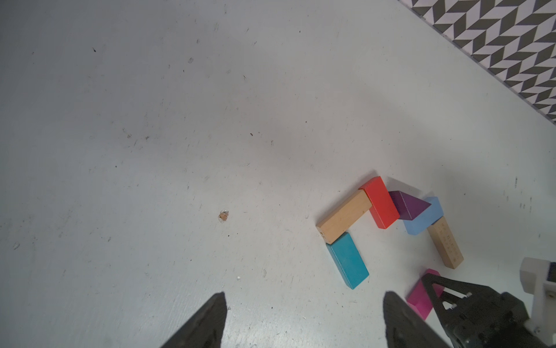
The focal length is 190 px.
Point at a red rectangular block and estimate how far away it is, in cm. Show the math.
Location: (385, 213)
Endpoints: (368, 181), (390, 224)
Span in pixels = sqrt((390 - 368)^2 + (224 - 181)^2) = 48 px
Physical span ≈ 6.2 cm
Distance from the camera = focal length * physical span / span in pixels = 190 * 6.2 / 48 = 24.5 cm
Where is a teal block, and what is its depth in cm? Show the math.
Location: (342, 249)
Endpoints: (337, 239), (360, 283)
Span in pixels = sqrt((360 - 337)^2 + (283 - 239)^2) = 50 px
Physical span ≈ 6.0 cm
Distance from the camera = focal length * physical span / span in pixels = 190 * 6.0 / 50 = 22.8 cm
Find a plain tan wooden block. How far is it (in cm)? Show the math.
Location: (346, 214)
Endpoints: (322, 235), (367, 197)
Span in pixels = sqrt((367 - 322)^2 + (235 - 197)^2) = 59 px
Physical span ≈ 7.7 cm
Distance from the camera = focal length * physical span / span in pixels = 190 * 7.7 / 59 = 24.8 cm
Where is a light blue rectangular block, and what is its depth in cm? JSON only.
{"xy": [415, 225], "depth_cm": 27.4}
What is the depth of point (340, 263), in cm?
23.7
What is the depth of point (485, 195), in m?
0.342
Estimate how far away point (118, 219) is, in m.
0.187
